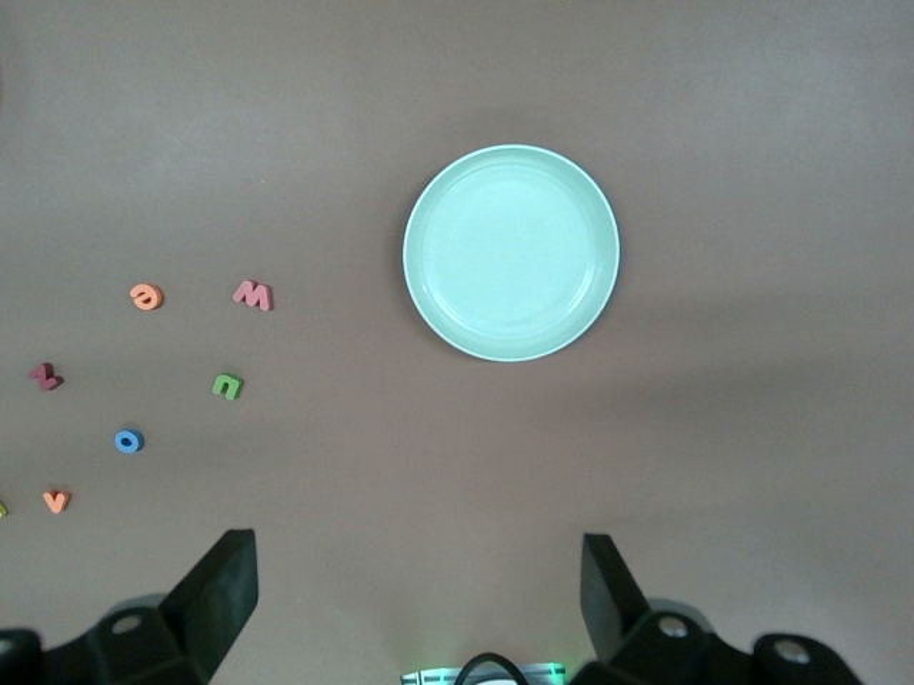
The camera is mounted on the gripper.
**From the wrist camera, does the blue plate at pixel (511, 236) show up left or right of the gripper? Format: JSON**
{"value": "right"}

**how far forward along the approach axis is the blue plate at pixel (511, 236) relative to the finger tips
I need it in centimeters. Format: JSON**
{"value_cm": 37.7}

